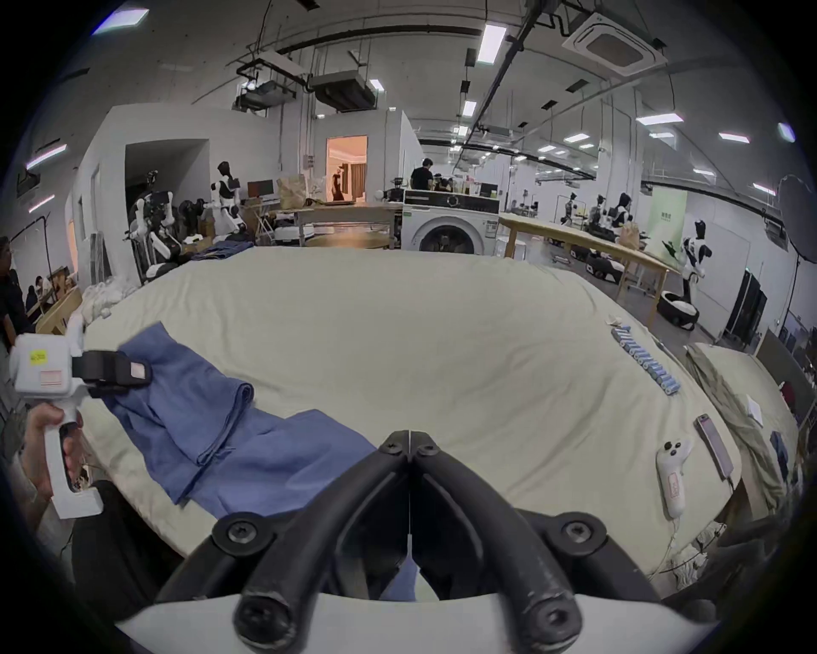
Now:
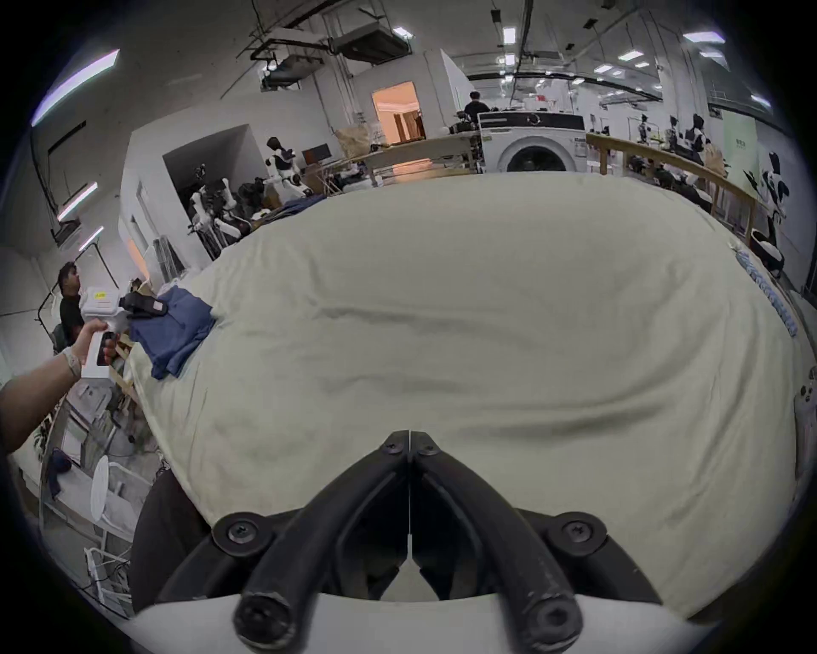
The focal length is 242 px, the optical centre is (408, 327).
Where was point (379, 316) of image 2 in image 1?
[263, 382]
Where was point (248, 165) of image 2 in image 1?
[195, 183]
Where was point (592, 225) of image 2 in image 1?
[454, 316]
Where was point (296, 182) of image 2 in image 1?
[234, 213]
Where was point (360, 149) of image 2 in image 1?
[294, 202]
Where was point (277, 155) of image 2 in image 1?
[224, 181]
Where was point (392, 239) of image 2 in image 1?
[289, 314]
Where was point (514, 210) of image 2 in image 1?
[394, 298]
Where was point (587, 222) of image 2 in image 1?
[451, 312]
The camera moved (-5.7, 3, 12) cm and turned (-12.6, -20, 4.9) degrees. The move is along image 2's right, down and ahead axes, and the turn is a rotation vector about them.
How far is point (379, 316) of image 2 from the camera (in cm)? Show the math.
In image 1: (263, 382)
Lens distortion: too large to triangulate
Depth: about 25.6 cm
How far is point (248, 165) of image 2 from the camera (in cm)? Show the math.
In image 1: (195, 183)
Lens distortion: too large to triangulate
Depth: about 359.5 cm
